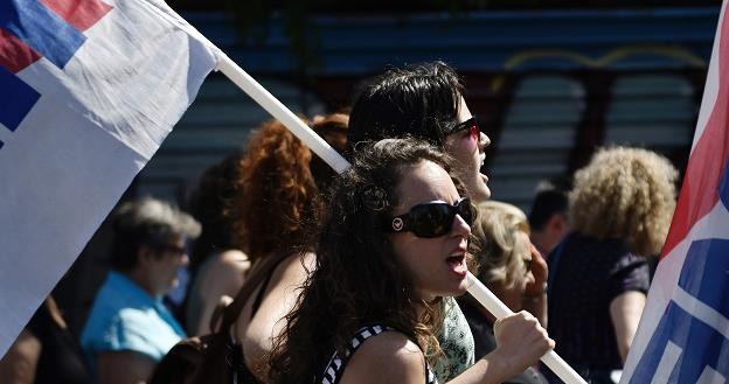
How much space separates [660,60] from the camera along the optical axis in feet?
55.8

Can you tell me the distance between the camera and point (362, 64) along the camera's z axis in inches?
651

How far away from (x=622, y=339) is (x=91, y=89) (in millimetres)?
3380

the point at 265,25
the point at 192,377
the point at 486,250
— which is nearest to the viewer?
the point at 192,377

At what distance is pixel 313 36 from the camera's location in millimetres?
15316

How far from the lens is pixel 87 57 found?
18.2 ft

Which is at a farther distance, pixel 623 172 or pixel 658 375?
pixel 623 172

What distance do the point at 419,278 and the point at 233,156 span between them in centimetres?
581

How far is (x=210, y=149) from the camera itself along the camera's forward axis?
55.4 ft

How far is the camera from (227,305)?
683cm

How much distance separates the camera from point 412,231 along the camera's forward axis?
4.71 m

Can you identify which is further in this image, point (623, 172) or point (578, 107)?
point (578, 107)

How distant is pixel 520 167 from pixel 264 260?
10.6m

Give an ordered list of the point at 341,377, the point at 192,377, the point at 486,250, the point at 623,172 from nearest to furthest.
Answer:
1. the point at 341,377
2. the point at 192,377
3. the point at 486,250
4. the point at 623,172

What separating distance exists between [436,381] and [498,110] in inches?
488

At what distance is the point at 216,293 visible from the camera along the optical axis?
31.7 feet

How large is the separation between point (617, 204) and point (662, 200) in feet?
0.59

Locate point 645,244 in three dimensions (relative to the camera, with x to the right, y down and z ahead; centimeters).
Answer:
(95, 18, 898)

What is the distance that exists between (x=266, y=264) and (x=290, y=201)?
286 mm

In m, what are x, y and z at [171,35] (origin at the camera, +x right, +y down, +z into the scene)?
(-0.41, -0.33, 5.67)

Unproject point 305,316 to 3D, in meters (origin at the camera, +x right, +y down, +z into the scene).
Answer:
(-0.11, 0.23, 4.80)

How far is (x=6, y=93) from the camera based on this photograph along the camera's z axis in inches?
213

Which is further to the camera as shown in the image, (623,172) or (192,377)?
(623,172)
